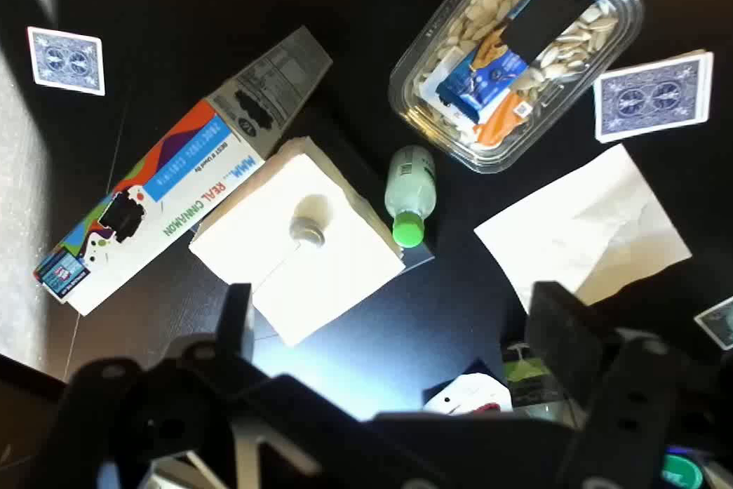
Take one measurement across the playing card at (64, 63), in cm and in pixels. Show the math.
True size ≈ 6.5 cm
Opposite edges: (61, 88), (70, 33)
Apparent size = sqrt((70 - 61)^2 + (88 - 33)^2) = 56 px
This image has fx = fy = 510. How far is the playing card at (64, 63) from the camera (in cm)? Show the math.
Distance from the camera = focal length * true size / apparent size = 510 * 6.5 / 56 = 59.2 cm
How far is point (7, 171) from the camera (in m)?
0.69
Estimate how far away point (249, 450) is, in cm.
9.6
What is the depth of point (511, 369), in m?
0.62
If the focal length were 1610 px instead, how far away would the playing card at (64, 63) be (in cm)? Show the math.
Distance from the camera = focal length * true size / apparent size = 1610 * 6.5 / 56 = 186.9 cm
